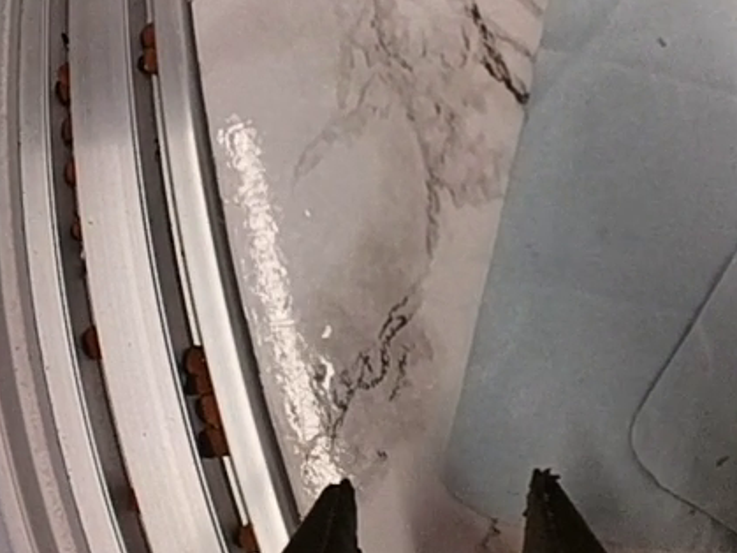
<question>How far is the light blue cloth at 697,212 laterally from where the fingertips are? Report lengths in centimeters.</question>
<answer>right 6.0 centimeters</answer>
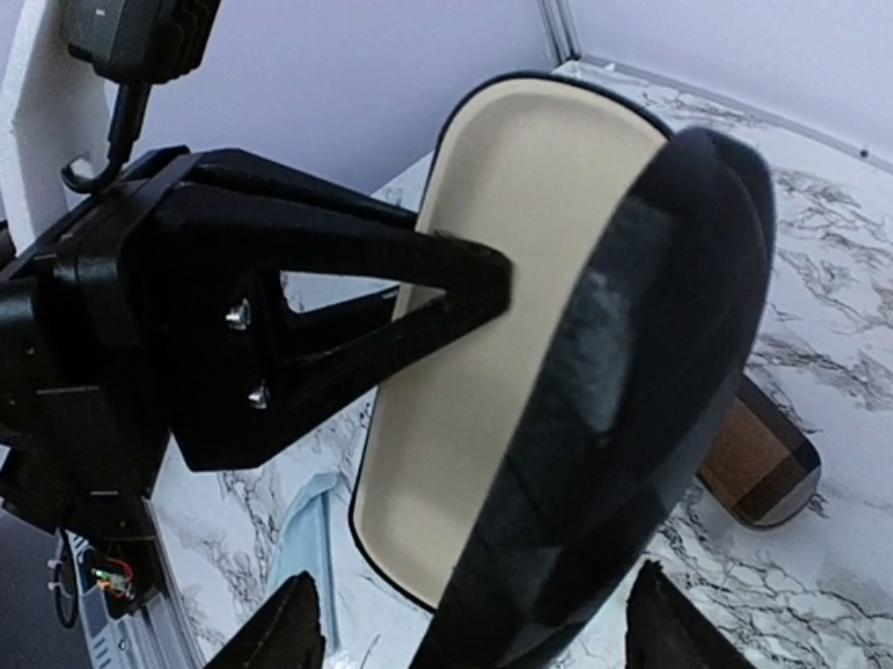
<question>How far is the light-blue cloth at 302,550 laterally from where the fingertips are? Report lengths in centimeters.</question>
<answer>left 11.9 centimeters</answer>
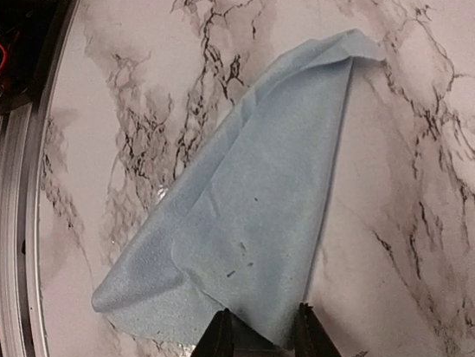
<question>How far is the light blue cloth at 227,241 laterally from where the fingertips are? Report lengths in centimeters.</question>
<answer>left 1.2 centimeters</answer>
